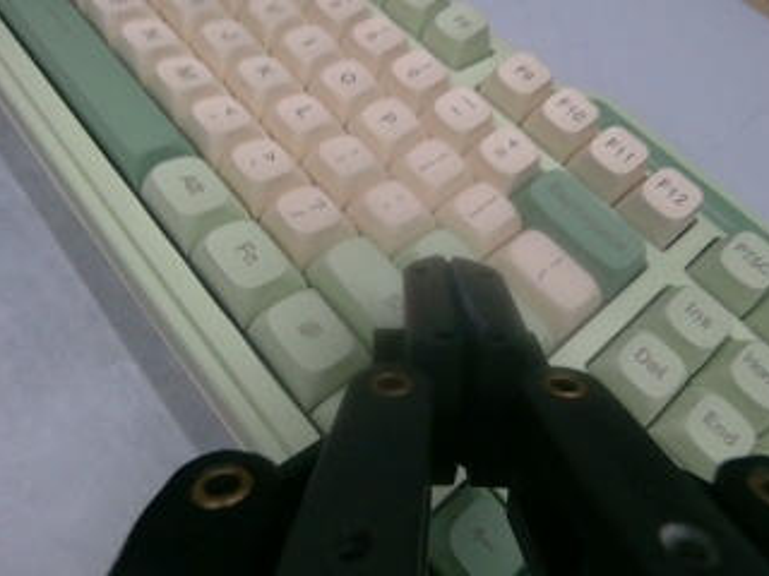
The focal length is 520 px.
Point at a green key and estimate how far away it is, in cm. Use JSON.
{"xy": [361, 282], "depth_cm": 11.7}
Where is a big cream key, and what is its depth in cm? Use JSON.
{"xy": [546, 277], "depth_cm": 12.7}
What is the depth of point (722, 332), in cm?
12.5
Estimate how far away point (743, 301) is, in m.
0.134
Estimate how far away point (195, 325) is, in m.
0.114
